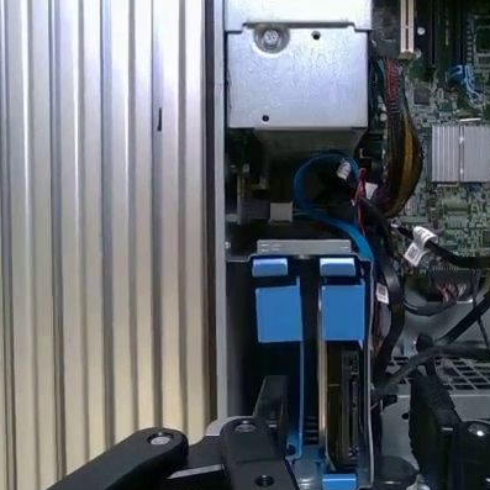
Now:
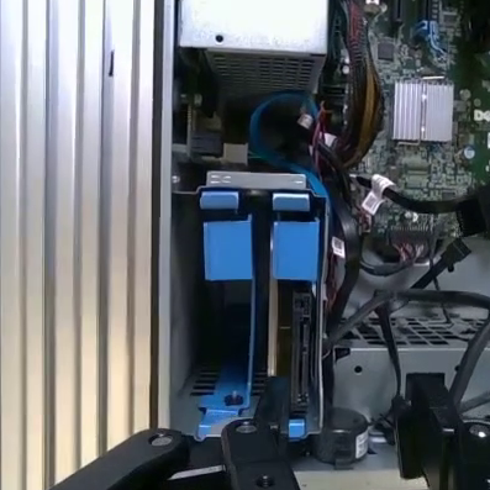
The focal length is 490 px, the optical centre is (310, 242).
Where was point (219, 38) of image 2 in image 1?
[265, 118]
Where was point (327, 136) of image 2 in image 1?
[368, 187]
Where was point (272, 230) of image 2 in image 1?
[319, 292]
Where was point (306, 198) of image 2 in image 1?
[352, 262]
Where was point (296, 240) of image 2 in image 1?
[344, 302]
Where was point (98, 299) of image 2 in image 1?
[152, 342]
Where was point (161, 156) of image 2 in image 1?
[215, 231]
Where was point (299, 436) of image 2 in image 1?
out of view
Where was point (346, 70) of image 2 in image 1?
[383, 118]
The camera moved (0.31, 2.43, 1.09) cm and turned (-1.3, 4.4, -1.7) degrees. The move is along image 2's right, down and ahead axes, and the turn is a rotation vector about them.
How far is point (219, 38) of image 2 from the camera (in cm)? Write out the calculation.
Match in image 1: (265, 118)
Lens distortion: small
With the camera's turn undone = (265, 118) rotated by (1.3, -4.4, 1.7) degrees = (230, 103)
Disparity in y = 103 − 38 = 65 px
Pixels from centre = 103 − 242 = -139 px
Depth = (focal length × move down − pixels from centre × move ahead) / disparity = (490 × 2.43 − (-139) × 1.09) / 65 = (1190.7 − (-151.51)) / 65 = 1342.21 / 65 = 20.6 cm
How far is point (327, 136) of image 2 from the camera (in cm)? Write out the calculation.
Match in image 1: (368, 187)
Lens distortion: small
With the camera's turn undone = (368, 187) rotated by (1.3, -4.4, 1.7) degrees = (332, 177)
Disparity in y = 177 − 136 = 41 px
Pixels from centre = 177 − 242 = -65 px
Depth = (focal length × move down − pixels from centre × move ahead) / disparity = (490 × 2.43 − (-65) × 1.09) / 41 = (1190.7 − (-70.85)) / 41 = 1261.55 / 41 = 30.8 cm
